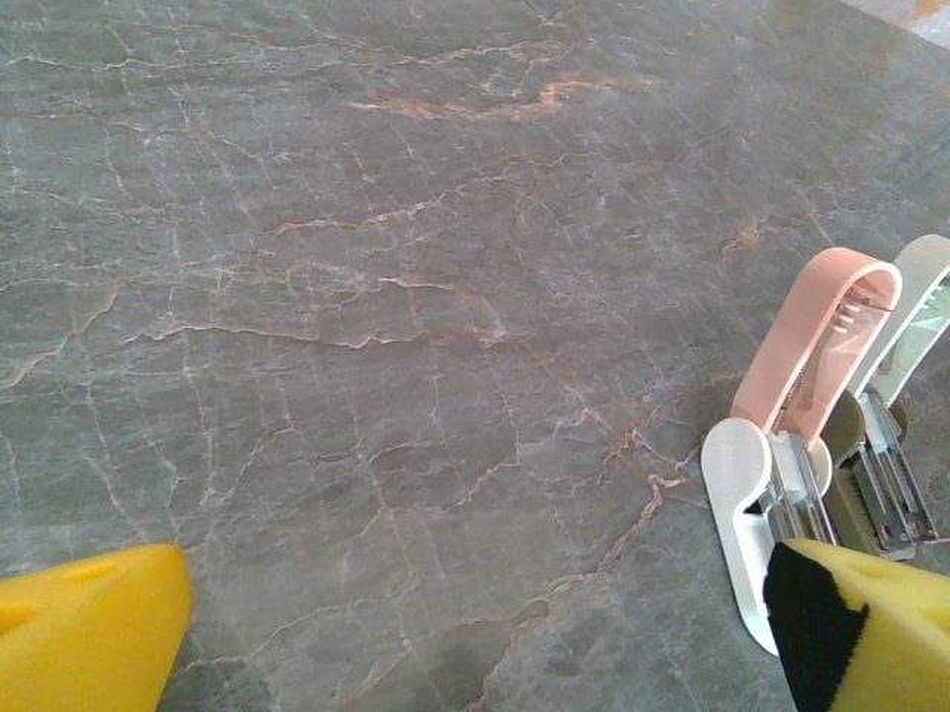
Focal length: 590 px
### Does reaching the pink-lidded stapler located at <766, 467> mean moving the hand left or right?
Right

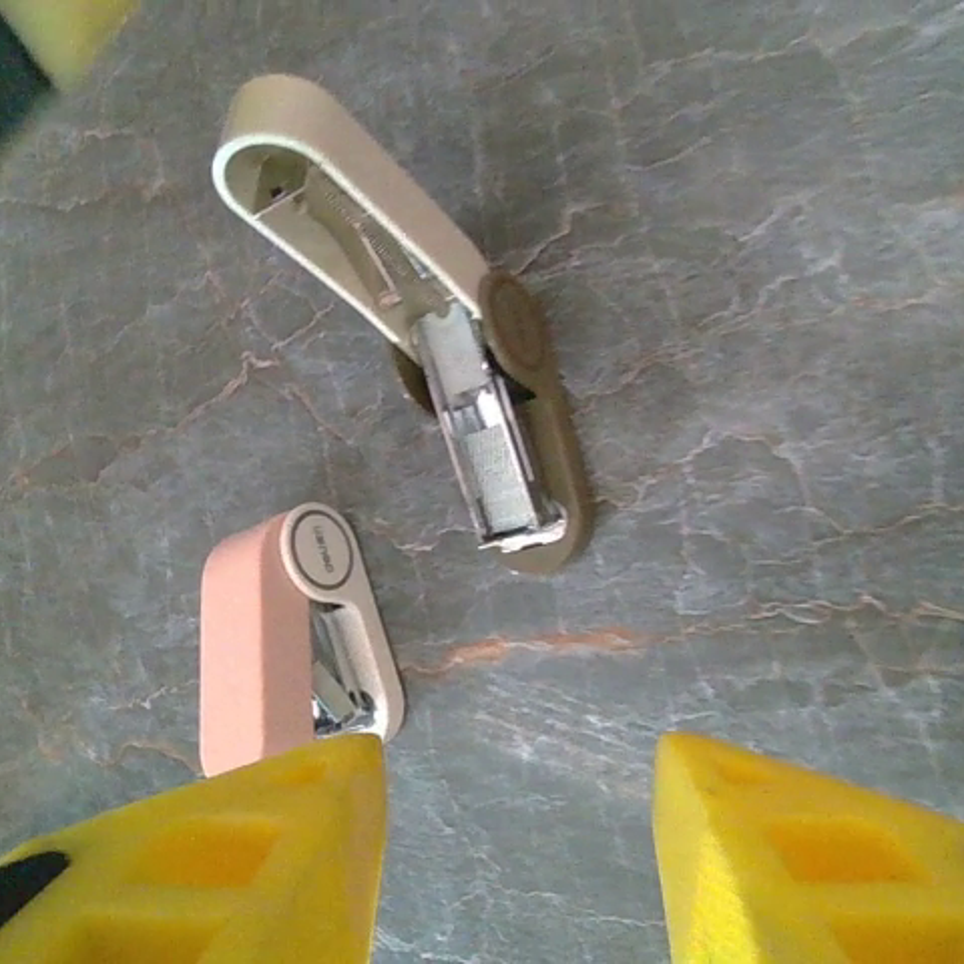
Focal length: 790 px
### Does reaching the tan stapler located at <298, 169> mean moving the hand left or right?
Left

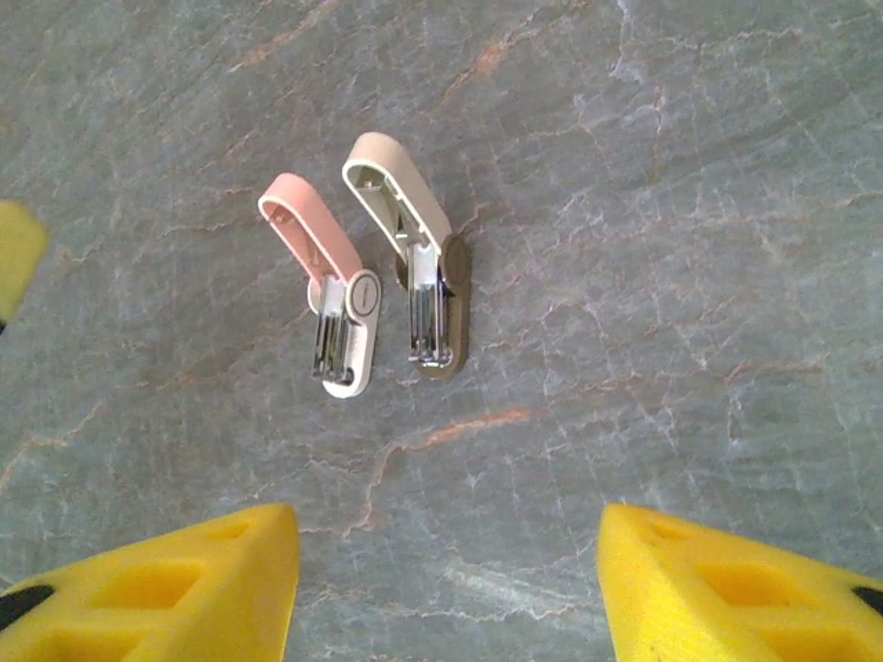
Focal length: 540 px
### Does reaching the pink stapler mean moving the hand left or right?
Left

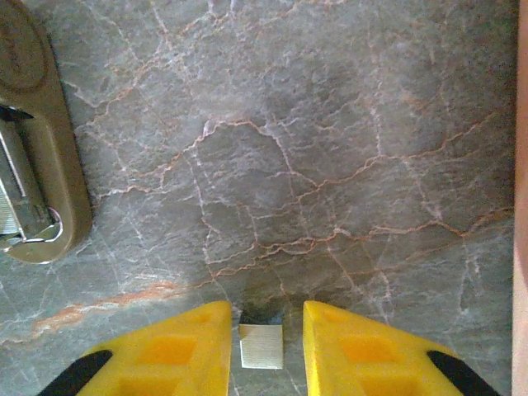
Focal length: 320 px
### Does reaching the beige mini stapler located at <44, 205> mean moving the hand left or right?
Left

